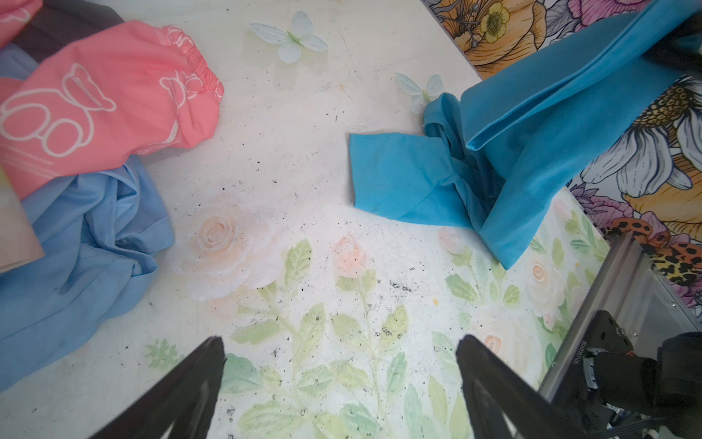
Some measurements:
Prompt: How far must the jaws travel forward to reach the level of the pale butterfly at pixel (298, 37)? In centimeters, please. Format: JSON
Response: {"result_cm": 41}

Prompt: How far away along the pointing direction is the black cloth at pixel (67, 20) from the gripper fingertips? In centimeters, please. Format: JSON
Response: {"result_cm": 20}

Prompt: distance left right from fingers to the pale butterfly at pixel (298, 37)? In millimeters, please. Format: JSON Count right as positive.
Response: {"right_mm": -66}

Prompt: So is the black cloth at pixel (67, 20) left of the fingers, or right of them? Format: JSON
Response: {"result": "left"}

